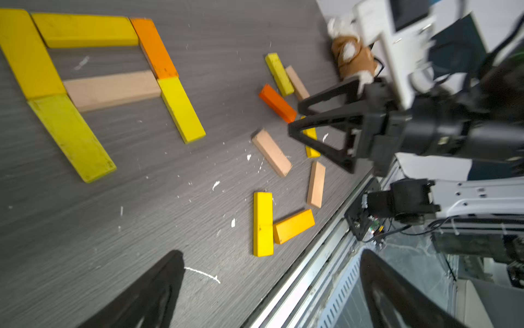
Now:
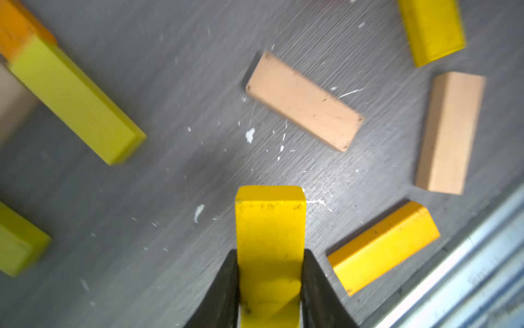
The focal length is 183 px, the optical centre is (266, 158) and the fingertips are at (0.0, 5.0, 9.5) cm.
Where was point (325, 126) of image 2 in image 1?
[279, 163]
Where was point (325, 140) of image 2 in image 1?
[278, 168]
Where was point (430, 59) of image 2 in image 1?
[311, 155]
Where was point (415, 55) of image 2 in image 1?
[307, 153]
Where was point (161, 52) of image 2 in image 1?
[221, 108]
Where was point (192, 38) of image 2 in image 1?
[235, 110]
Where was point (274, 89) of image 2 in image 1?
[265, 142]
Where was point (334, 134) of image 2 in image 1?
[282, 167]
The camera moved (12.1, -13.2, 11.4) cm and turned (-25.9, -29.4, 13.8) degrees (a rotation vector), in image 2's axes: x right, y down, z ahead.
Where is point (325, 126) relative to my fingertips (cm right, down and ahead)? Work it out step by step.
Same point in image 1: (279, 163)
Lens distortion: small
With the camera's turn undone = (279, 163) rotated by (25.9, 29.4, -13.8) degrees = (385, 46)
Disparity in y = 46 - 126 = -80 px
Pixels from centre = 46 - 158 = -112 px
Depth = (focal length · move down - pixels from centre · move ahead) / disparity = (183 · (-13.2) - (-112) · 11.4) / (-80) = (-2415.6 - (-1276.8)) / (-80) = -1138.8 / (-80) = 14.2 cm
Right of the camera ≈ 4.5 cm
Down from the camera ≈ -2.3 cm
Offset = (right, down, depth) - fingertips = (4.5, -2.3, 14.2) - (0.0, 5.0, 9.5) = (4.5, -7.3, 4.7) cm
Between the fingers? no
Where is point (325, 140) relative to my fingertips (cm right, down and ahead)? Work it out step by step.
Same point in image 1: (278, 168)
Lens distortion: small
With the camera's turn undone = (278, 168) rotated by (25.9, 29.4, -13.8) degrees = (384, 54)
Disparity in y = 54 - 140 = -86 px
Pixels from centre = 54 - 158 = -104 px
Depth = (focal length · move down - pixels from centre · move ahead) / disparity = (183 · (-13.2) - (-104) · 11.4) / (-86) = (-2415.6 - (-1185.6)) / (-86) = -1230 / (-86) = 14.3 cm
Right of the camera = (x - centre x) · depth / focal length = (325 - 266) · 14.3 / 183 = 4.6 cm
Down from the camera = (y - centre y) · depth / focal length = (140 - 158) · 14.3 / 183 = -1.4 cm
Offset = (right, down, depth) - fingertips = (4.6, -1.4, 14.3) - (0.0, 5.0, 9.5) = (4.6, -6.4, 4.8) cm
Between the fingers? no
